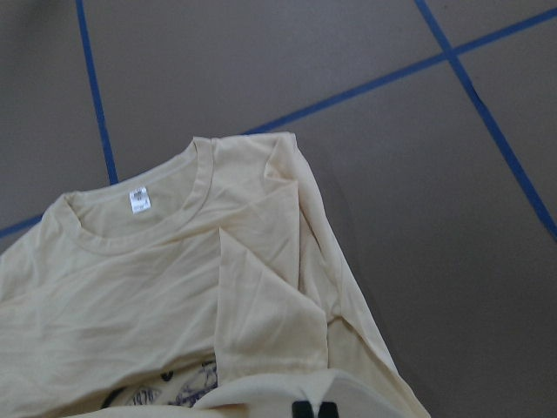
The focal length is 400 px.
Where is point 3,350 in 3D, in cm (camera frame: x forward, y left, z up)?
(41.5, 28.7, -14.8)

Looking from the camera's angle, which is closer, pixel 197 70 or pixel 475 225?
pixel 475 225

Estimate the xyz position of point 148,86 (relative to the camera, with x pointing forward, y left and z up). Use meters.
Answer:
(0.544, 0.177, 0.164)

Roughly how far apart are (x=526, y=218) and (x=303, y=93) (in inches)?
10.77

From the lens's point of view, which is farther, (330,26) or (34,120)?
(34,120)

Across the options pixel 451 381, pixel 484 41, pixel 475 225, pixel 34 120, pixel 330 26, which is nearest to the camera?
pixel 451 381

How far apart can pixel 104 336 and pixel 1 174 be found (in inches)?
12.13

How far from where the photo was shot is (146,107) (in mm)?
532

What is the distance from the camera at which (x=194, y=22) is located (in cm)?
56.8

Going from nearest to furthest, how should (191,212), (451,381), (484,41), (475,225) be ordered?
1. (451,381)
2. (475,225)
3. (191,212)
4. (484,41)

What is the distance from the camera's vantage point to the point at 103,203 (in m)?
0.470

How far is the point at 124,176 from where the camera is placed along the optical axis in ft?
1.640

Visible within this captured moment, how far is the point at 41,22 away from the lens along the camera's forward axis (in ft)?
2.091

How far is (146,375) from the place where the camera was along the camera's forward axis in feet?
1.242

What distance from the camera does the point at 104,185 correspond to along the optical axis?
0.501 meters

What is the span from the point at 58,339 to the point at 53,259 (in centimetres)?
9.1

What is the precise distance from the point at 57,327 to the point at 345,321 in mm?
292

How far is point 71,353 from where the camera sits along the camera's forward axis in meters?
0.398

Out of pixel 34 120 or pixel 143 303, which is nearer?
pixel 143 303

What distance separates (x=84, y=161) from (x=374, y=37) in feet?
1.307

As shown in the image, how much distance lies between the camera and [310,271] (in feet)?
1.264

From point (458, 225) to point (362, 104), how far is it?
0.564ft

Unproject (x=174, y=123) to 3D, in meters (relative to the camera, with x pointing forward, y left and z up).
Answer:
(0.513, 0.134, 0.108)
